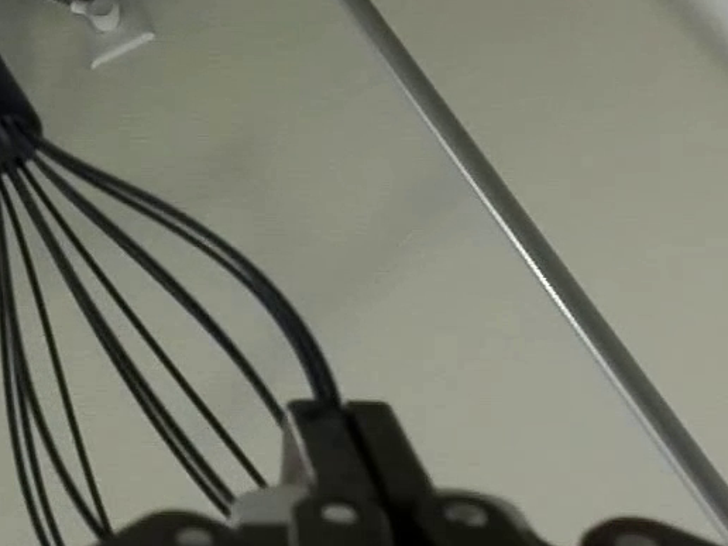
the metal pole near (532, 236)–pixel (457, 411) distance = 31.7 cm
front-most of the metal pole near (532, 236), pixel (457, 411) = the metal pole near (532, 236)
shallower of pixel (313, 439) and pixel (453, 325) = pixel (313, 439)
pixel (316, 518) range from camera = 12.6 cm
Euclidean distance pixel (316, 518) to pixel (339, 320) = 79.8 cm
pixel (339, 320) z distance from camera = 92.3 cm
